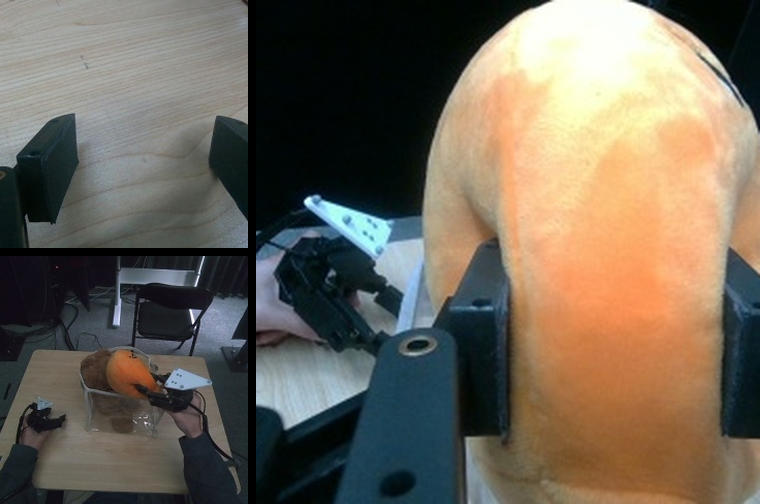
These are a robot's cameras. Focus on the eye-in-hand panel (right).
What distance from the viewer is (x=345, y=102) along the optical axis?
1.226m

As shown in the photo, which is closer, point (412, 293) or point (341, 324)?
point (412, 293)

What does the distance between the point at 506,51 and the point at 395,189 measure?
1.414m

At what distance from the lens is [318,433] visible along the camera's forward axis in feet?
0.222

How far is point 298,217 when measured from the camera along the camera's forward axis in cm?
42.7

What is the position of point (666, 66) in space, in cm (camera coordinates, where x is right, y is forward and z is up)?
(2.9, 8.1, 3.4)

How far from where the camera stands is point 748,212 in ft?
0.329

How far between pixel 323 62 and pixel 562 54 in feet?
4.059

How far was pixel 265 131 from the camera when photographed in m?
1.199

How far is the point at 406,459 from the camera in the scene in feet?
0.170

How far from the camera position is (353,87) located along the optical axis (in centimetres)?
121.3

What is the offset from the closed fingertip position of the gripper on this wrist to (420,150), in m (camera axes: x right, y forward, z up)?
(-0.278, 1.294, 0.312)

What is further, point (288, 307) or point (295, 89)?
point (295, 89)

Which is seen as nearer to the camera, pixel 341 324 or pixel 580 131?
pixel 580 131

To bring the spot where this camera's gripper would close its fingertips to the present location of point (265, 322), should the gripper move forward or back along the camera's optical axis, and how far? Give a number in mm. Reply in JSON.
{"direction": "forward", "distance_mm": 290}

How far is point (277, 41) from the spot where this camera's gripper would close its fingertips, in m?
1.223

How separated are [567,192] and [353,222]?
342mm

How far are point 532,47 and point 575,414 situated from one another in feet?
0.226

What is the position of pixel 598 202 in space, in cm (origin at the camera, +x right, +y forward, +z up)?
(1.6, 7.7, 0.8)

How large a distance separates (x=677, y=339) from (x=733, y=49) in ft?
5.513

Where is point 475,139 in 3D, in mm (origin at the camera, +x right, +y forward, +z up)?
(-6, 92, 22)

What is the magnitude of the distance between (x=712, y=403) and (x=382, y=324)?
17.73 inches

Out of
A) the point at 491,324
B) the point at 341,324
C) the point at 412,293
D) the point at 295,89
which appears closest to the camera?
the point at 491,324

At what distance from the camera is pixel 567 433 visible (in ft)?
0.266

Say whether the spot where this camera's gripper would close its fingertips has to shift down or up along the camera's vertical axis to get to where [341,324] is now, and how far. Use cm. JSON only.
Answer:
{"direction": "down", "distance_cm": 5.4}

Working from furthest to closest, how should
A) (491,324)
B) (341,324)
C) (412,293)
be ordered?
1. (341,324)
2. (412,293)
3. (491,324)

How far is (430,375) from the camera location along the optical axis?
6.5 centimetres
